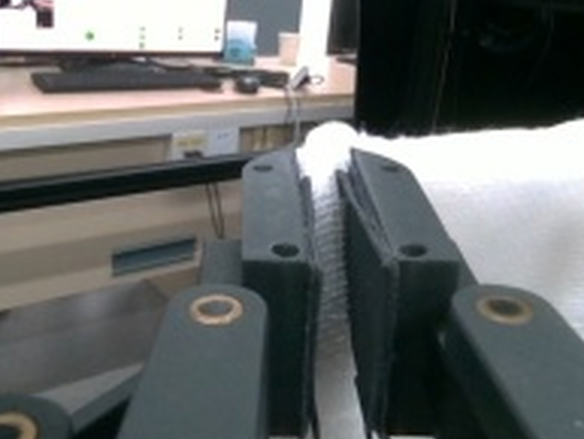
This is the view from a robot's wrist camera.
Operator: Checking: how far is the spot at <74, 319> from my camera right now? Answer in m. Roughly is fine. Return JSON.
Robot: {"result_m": 1.9}
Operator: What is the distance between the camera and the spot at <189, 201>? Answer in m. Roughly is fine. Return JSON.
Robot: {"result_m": 1.5}
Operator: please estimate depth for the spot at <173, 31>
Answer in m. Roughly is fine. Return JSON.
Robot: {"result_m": 1.7}
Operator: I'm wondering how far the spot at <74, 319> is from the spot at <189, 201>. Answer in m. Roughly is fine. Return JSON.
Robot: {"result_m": 0.7}
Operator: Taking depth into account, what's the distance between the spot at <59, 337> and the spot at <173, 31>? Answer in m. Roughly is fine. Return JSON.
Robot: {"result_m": 0.9}
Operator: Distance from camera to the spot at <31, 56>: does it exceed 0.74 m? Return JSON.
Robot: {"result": true}
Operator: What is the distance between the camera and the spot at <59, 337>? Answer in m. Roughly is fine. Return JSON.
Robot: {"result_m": 1.9}
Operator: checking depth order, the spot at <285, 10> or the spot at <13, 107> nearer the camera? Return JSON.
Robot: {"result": "spot at <13, 107>"}
